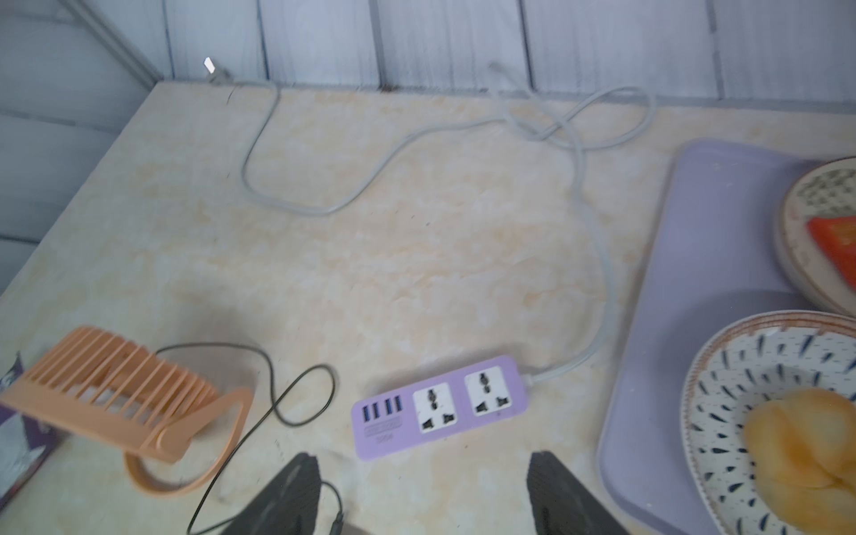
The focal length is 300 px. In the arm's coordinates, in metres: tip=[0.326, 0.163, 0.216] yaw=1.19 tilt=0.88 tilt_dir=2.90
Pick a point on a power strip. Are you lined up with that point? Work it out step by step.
Power strip: at (456, 402)
Where the gripper would land if lowered vertically: (458, 431)
Gap right in the picture: about -0.001 m
Gap up in the picture: about 0.021 m
Picture right, in the arm's axes = (cos(yaw), sin(yaw)) = (cos(1.19), sin(1.19)) = (0.372, 0.928)
Picture up, in the arm's axes = (-sin(yaw), cos(yaw)) = (-0.928, 0.372)
Move = gap right * picture right + gap up * picture up = -0.001 * (0.372, 0.928) + 0.021 * (-0.928, 0.372) = (-0.020, 0.007) m
Target = tip + move = (0.326, 0.163) + (-0.020, 0.007) = (0.306, 0.170) m
Length of the move = sqrt((-0.020)^2 + 0.007^2) = 0.021 m
Lined up (within 0.02 m)? 0.021 >= 0.02, so no
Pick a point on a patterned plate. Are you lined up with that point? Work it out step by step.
Patterned plate: at (774, 353)
Where the gripper would land if lowered vertically: (458, 431)
Gap right in the picture: about 0.260 m
Gap up in the picture: about 0.057 m
Picture right, in the arm's axes = (cos(yaw), sin(yaw)) = (cos(1.19), sin(1.19)) = (0.372, 0.928)
Picture up, in the arm's axes = (-sin(yaw), cos(yaw)) = (-0.928, 0.372)
Move = gap right * picture right + gap up * picture up = 0.260 * (0.372, 0.928) + 0.057 * (-0.928, 0.372) = (0.044, 0.262) m
Target = tip + move = (0.326, 0.163) + (0.044, 0.262) = (0.370, 0.425) m
Length of the move = sqrt(0.044^2 + 0.262^2) = 0.266 m
Lined up (within 0.02 m)? 0.266 >= 0.02, so no
